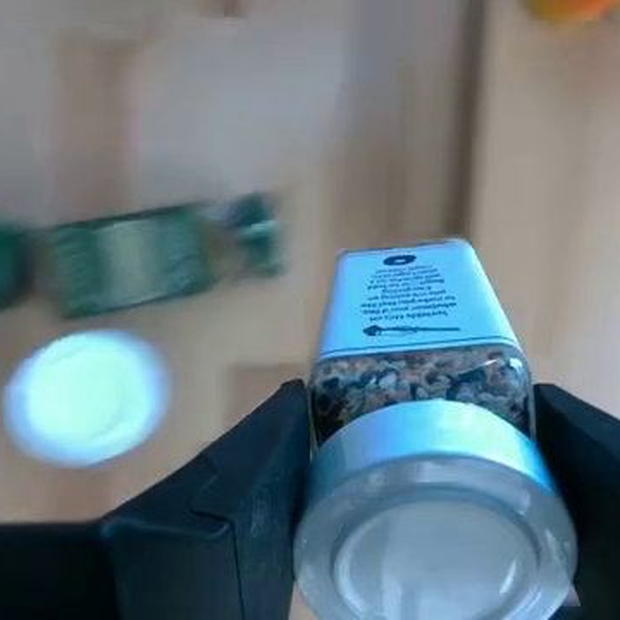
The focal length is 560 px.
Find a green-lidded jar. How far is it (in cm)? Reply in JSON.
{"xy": [126, 260], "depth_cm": 24.5}
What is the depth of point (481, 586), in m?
0.082
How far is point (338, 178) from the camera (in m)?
0.309
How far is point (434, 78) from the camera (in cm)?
31.8
